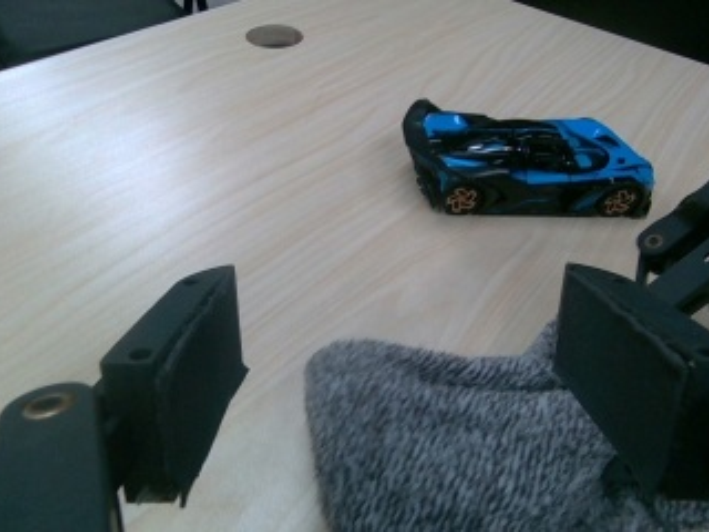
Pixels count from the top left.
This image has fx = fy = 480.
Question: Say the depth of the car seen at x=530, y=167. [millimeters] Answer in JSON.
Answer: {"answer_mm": 262}

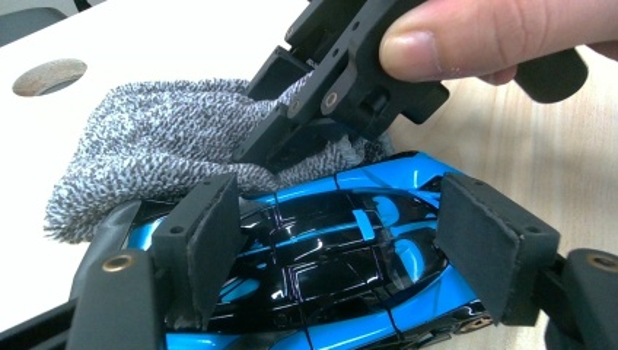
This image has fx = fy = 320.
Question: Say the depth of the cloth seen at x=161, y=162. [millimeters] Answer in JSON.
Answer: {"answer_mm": 103}

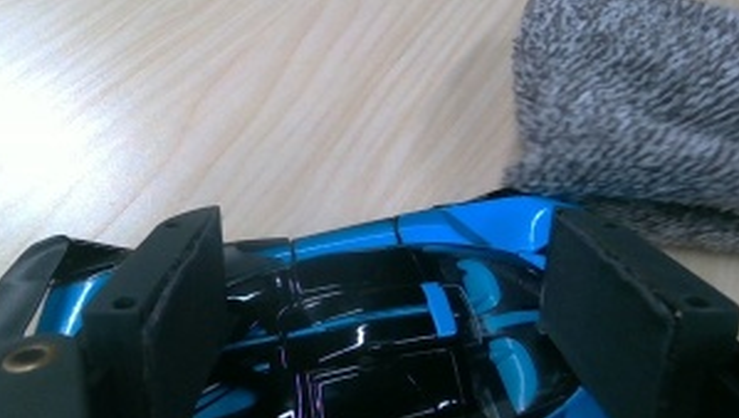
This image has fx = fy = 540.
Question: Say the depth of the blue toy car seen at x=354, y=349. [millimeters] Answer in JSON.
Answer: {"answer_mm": 86}

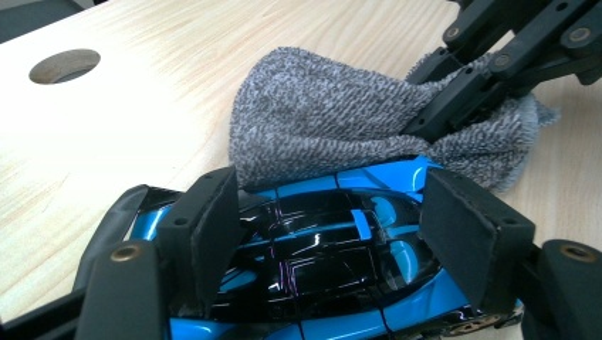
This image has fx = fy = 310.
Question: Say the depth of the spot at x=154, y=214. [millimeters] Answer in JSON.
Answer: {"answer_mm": 99}

